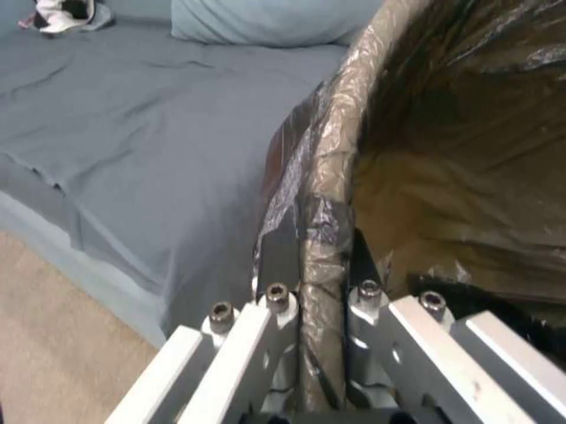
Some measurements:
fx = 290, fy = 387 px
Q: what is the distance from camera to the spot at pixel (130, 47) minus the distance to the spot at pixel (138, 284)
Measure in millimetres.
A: Roughly 462 mm.
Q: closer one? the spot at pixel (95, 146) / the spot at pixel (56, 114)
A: The spot at pixel (95, 146).
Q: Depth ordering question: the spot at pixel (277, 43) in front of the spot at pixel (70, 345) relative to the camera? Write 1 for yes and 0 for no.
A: 0
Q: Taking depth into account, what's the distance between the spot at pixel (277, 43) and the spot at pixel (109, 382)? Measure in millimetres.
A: Roughly 715 mm.
